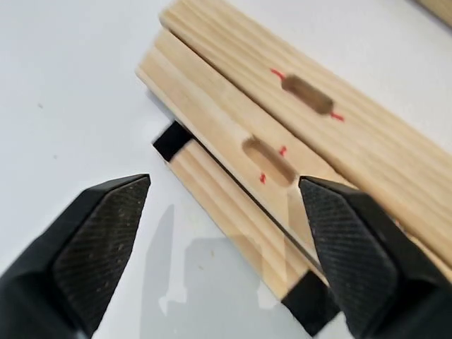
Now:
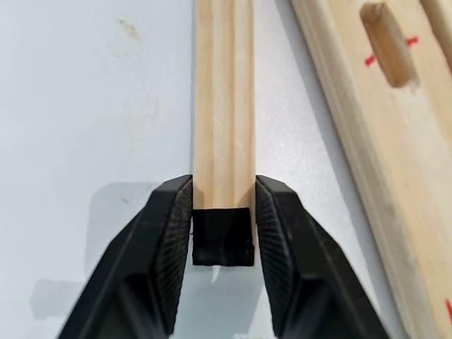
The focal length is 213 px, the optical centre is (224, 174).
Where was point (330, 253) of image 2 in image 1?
on the gripper
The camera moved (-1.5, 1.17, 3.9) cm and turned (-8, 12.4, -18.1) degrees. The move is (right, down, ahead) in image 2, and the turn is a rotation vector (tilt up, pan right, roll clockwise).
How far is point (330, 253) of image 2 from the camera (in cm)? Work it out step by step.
Match in image 1: it moves with the camera, so can't triangulate
Depth by eye ≈ 5.8 cm
